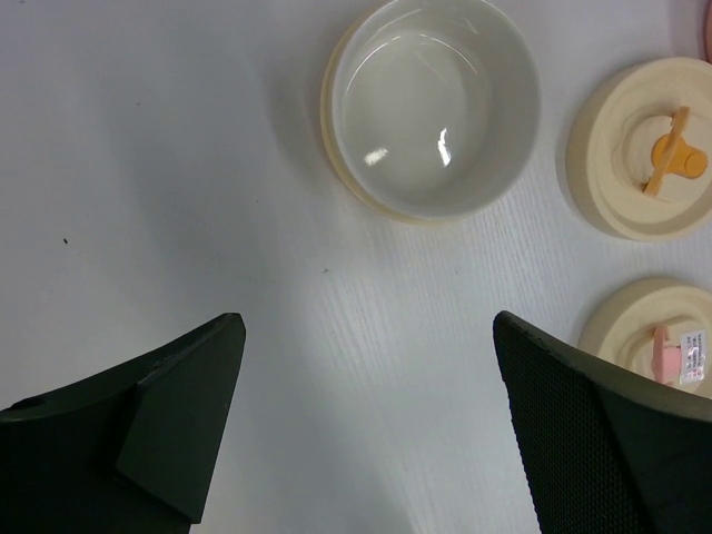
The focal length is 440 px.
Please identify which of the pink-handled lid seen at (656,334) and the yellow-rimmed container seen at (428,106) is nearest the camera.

I'd say the yellow-rimmed container.

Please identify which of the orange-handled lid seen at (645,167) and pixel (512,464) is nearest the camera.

I'd say the orange-handled lid seen at (645,167).

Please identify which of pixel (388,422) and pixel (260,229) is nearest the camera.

I'd say pixel (260,229).

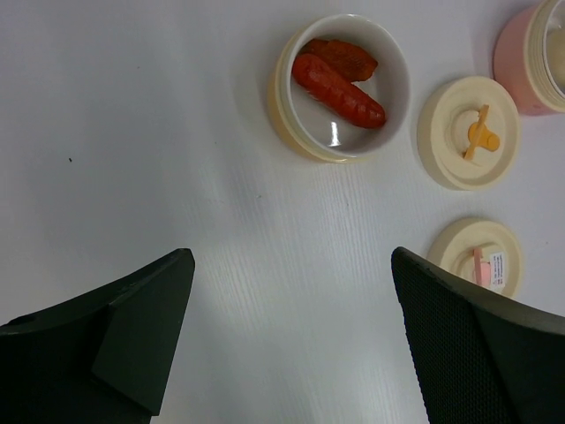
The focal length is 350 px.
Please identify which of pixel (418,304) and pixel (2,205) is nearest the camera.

I'd say pixel (418,304).

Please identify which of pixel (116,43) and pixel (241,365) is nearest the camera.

I'd say pixel (116,43).

